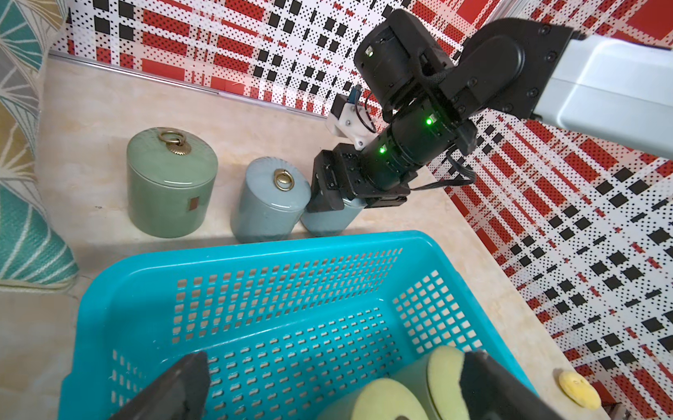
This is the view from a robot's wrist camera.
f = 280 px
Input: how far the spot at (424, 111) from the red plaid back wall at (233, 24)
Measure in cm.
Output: 43.2 cm
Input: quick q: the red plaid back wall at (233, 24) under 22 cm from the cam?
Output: Nope
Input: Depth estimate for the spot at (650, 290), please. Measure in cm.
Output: 51.2 cm
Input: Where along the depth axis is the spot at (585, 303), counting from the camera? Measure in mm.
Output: 585 mm
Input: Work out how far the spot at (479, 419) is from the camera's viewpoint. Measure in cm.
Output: 8.7 cm
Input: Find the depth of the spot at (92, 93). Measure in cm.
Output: 38.6 cm
